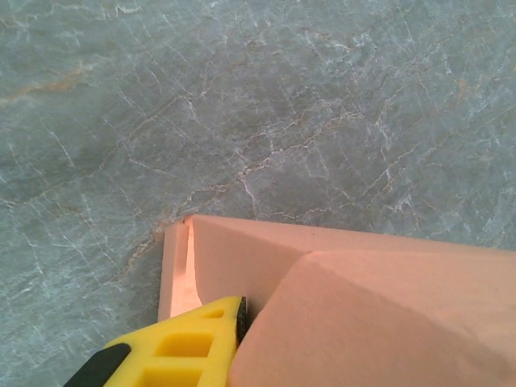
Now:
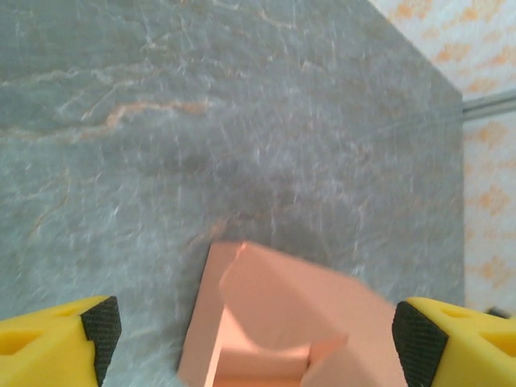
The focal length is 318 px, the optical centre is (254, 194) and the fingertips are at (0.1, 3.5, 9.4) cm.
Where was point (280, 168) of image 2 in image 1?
[235, 113]
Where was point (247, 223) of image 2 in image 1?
[208, 203]
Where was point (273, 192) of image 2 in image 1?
[234, 148]
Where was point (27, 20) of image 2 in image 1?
out of view
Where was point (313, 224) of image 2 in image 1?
[312, 169]
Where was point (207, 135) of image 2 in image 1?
[100, 110]
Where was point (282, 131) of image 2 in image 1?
[219, 64]
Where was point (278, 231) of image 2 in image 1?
[261, 197]
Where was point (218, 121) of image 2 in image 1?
[111, 85]
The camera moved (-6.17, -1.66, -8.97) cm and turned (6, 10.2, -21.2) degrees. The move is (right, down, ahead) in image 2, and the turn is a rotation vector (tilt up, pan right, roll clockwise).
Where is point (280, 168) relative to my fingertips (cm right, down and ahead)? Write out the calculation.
Match in image 1: (235, 113)
Lens distortion: small
Corrected for the turn = (235, 113) rotated by (-6, -10.2, 21.2) degrees = (204, 134)
Shift in x = 204 - 280 = -76 px
Pixels from centre = 204 - 254 = -50 px
Depth = (focal length · move right - pixels from centre · move ahead) / shift = (318 · (-6.17) - (-50) · (-8.97)) / (-76) = (-1962.06 - 448.5) / (-76) = -2410.56 / (-76) = 31.7 cm
Right of the camera = (x - centre x) · depth / focal length = (280 - 254) · 31.7 / 318 = 2.6 cm
Down from the camera = (y - centre y) · depth / focal length = (168 - 194) · 31.7 / 318 = -2.6 cm
From the fingertips = (right, down, depth) - fingertips = (2.6, -2.6, 31.7) - (0.1, 3.5, 9.4) = (2.5, -6.1, 22.3) cm
Is that point where the fingertips would close? no
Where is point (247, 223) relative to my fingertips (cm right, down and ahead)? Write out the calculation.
Match in image 1: (208, 203)
Lens distortion: small
Corrected for the turn = (208, 203) rotated by (-6, -10.2, 21.2) degrees = (142, 208)
Shift in x = 142 - 247 = -105 px
Pixels from centre = 142 - 254 = -112 px
Depth = (focal length · move right - pixels from centre · move ahead) / shift = (318 · (-6.17) - (-112) · (-8.97)) / (-105) = (-1962.06 - 1004.64) / (-105) = -2966.7 / (-105) = 28.3 cm
Right of the camera = (x - centre x) · depth / focal length = (247 - 254) · 28.3 / 318 = -0.6 cm
Down from the camera = (y - centre y) · depth / focal length = (223 - 194) · 28.3 / 318 = 2.6 cm
From the fingertips = (right, down, depth) - fingertips = (-0.6, 2.6, 28.3) - (0.1, 3.5, 9.4) = (-0.7, -0.9, 18.9) cm
Is that point where the fingertips would close? no
